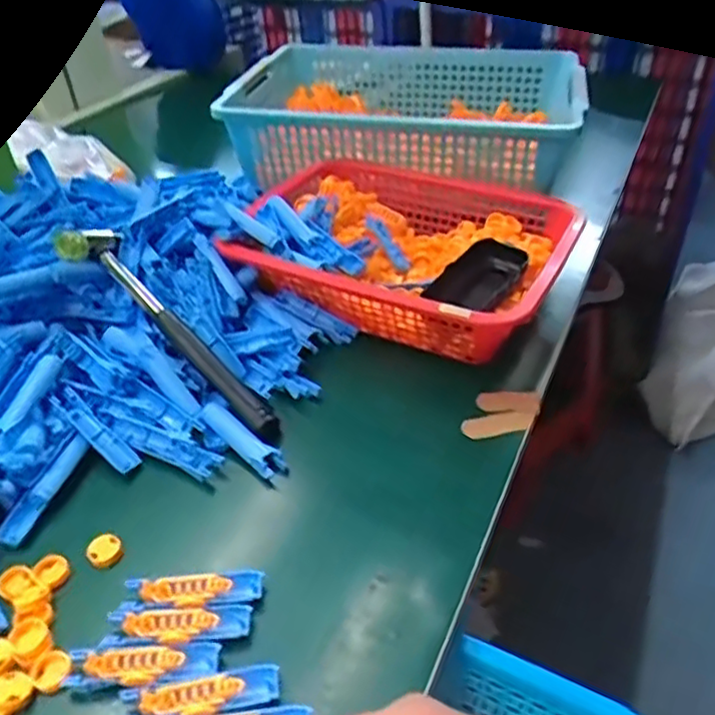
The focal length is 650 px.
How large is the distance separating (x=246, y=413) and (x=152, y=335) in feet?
0.36

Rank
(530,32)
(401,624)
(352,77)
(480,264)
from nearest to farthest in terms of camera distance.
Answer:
(401,624), (480,264), (352,77), (530,32)

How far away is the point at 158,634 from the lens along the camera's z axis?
347 mm

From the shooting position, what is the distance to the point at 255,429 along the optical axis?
462 mm

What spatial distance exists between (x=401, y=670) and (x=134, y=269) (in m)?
0.37

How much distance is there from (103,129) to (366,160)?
671 millimetres

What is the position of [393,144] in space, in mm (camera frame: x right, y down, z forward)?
(35, -210, 644)

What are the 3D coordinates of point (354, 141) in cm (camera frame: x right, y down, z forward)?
(-0.3, -21.7, 65.6)

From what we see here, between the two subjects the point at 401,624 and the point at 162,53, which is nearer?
the point at 401,624

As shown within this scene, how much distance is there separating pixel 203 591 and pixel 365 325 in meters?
0.25

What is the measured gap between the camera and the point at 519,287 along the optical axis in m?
0.54

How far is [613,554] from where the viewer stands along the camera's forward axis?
4.725 feet

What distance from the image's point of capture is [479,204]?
622mm

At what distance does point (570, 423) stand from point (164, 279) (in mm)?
1181

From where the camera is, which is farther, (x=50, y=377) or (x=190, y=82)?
(x=190, y=82)

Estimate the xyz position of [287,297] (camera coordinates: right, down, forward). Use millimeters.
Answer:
(-59, -51, 558)

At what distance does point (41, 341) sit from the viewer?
0.51 metres

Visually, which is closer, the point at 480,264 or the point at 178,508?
the point at 178,508

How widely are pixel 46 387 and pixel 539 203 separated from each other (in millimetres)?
437

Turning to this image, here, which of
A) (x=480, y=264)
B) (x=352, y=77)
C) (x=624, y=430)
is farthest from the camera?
(x=624, y=430)

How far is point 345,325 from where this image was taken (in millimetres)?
547

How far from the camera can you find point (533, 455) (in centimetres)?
147.5

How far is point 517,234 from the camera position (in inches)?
22.91
